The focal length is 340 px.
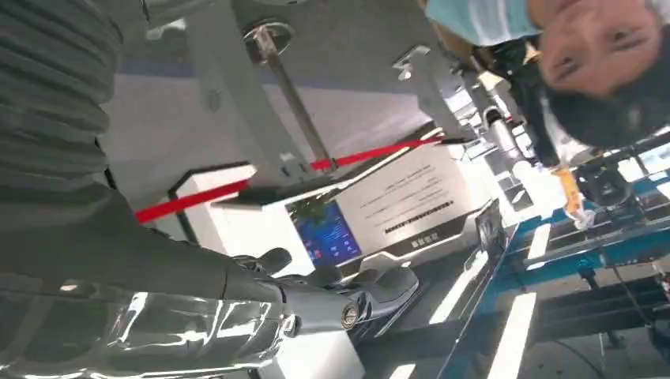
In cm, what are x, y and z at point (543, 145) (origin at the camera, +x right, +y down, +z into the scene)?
(93.8, -21.1, 153.6)

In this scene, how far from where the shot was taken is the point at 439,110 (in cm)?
311.4

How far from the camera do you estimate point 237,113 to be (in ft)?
4.239

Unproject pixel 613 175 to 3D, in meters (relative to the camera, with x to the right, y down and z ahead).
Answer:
(1.230, -0.073, 1.499)

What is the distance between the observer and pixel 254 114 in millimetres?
1326

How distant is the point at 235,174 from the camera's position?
3.564 meters

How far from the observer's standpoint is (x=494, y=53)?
1.662 m

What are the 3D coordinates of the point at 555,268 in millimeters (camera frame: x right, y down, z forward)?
(2064, 720, 3181)

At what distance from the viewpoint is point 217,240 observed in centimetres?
319.1

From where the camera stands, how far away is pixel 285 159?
1321 millimetres

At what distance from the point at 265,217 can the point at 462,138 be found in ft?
6.740

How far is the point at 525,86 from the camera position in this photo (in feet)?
5.126

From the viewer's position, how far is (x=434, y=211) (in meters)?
6.062
